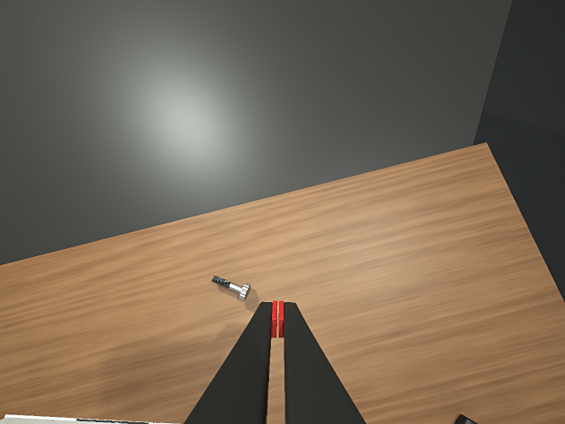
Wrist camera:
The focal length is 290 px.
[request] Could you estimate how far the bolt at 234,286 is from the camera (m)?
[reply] The bolt at 234,286 is at a depth of 0.234m.
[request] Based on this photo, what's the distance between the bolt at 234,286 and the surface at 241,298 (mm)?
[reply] The real-world distance between the bolt at 234,286 and the surface at 241,298 is approximately 11mm.
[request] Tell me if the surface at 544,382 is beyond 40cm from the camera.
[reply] no
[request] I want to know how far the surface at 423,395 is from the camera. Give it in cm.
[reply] In camera coordinates, the surface at 423,395 has a depth of 21.4cm.
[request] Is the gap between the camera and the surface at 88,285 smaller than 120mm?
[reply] no
